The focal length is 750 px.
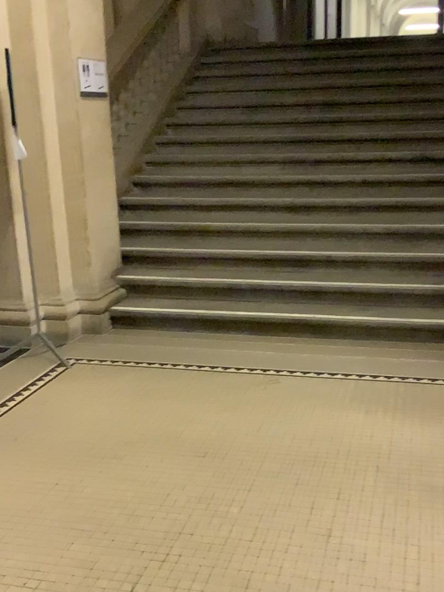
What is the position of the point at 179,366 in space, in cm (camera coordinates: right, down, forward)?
(-26, 42, 449)

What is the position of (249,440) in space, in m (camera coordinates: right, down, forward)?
(0.13, 0.67, 3.45)

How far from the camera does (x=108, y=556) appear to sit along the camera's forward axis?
255cm

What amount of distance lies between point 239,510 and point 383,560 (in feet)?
1.96

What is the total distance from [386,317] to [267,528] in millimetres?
2528

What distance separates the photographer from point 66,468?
323 cm

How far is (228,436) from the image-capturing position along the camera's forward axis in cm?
350

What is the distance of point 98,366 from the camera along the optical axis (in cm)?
452

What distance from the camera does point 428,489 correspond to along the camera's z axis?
2.92 meters

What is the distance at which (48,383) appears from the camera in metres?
4.26

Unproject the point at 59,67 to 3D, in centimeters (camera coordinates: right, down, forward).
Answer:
(-106, -149, 501)

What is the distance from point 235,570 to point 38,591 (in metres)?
0.63

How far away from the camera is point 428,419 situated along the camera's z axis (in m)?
3.60

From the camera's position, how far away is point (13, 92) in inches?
190

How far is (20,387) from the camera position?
421 cm
